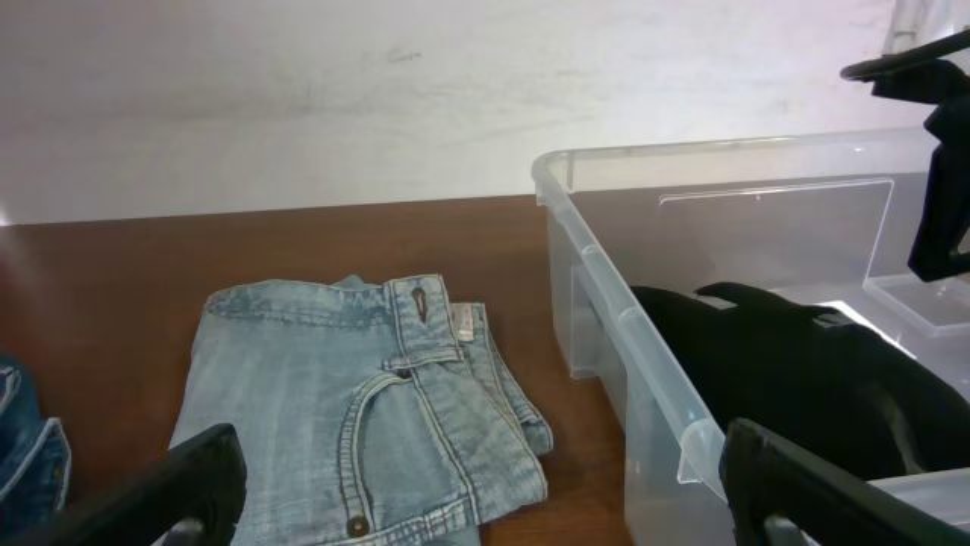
The gripper must shift which way to line up with the blue garment at column 35, row 449, left or right?
left
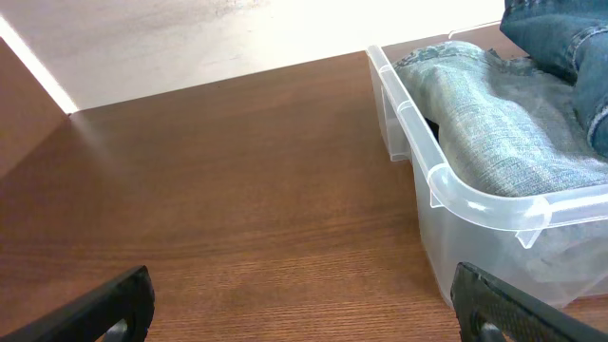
The gripper must shift which way to line up with the container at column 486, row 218, left or right?
right
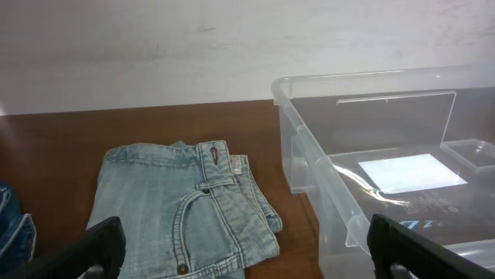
The gripper must shift which way to line up with the container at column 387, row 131, left or right?
right
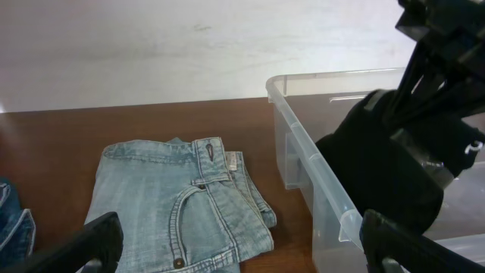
The gripper must shift which way to line up with the blue garment at column 17, row 224, left or right?
left
